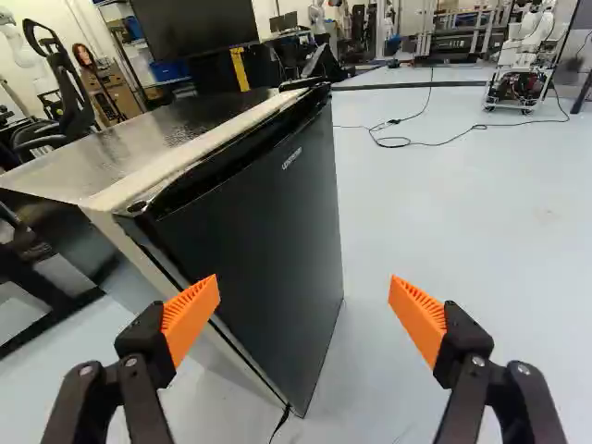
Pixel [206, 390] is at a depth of 75 centimeters.
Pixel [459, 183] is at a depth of 147 centimeters.
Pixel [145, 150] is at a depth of 29 centimeters.
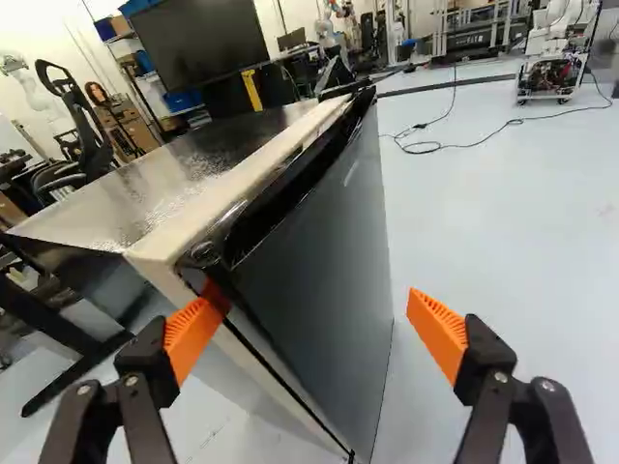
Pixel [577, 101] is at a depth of 206 centimeters.
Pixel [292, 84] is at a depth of 418 centimeters.
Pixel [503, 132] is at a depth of 193 centimeters.
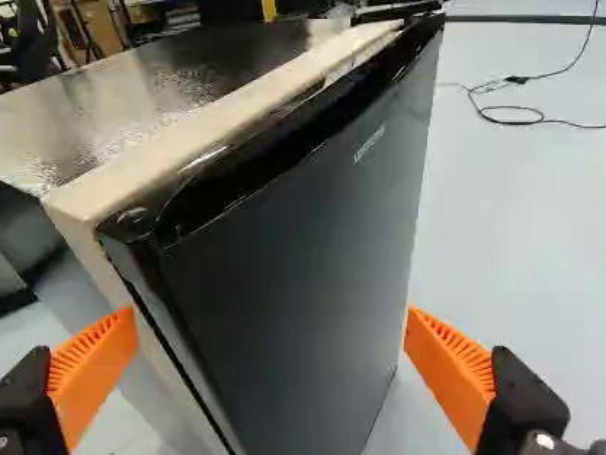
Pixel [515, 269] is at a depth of 114 centimeters.
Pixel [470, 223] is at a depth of 134 centimeters.
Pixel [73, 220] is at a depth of 17 centimeters.
